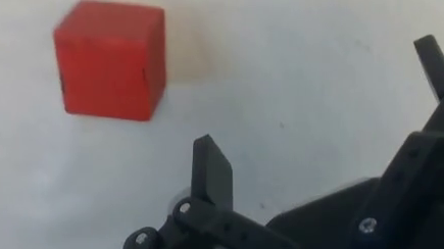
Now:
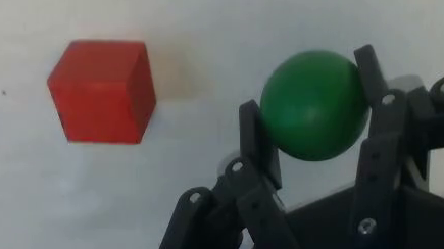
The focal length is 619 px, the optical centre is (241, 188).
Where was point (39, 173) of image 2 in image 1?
[13, 163]
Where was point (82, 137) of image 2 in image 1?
[83, 108]
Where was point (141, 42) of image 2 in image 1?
[160, 8]
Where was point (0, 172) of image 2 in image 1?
out of view
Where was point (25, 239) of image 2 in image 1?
out of view
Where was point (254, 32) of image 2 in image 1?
[290, 6]
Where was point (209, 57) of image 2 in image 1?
[235, 33]
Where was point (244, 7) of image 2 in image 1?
out of view
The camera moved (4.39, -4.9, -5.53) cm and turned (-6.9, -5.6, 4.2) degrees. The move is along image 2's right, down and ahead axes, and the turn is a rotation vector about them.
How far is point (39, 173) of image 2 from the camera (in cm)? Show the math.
In image 1: (13, 163)
Lens distortion: small
Corrected for the turn = (13, 163) rotated by (6.9, 5.6, -4.2) degrees = (74, 104)
Parallax in y = 104 − 173 = -69 px
Pixels from centre = 104 − 188 = -84 px
Depth = (focal length × move down − pixels from centre × move ahead) ÷ parallax = (619 × (-4.9) − (-84) × (-5.53)) ÷ (-69) = (-3033.1 − 464.52) ÷ (-69) = -3497.62 ÷ (-69) = 50.7 cm
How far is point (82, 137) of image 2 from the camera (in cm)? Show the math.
In image 1: (83, 108)
Lens distortion: small
Corrected for the turn = (83, 108) rotated by (6.9, 5.6, -4.2) degrees = (135, 43)
Parallax in y = 43 − 137 = -94 px
Pixels from centre = 43 − 188 = -145 px
Depth = (focal length × move down − pixels from centre × move ahead) ÷ parallax = (619 × (-4.9) − (-145) × (-5.53)) ÷ (-94) = (-3033.1 − 801.85) ÷ (-94) = -3834.95 ÷ (-94) = 40.8 cm
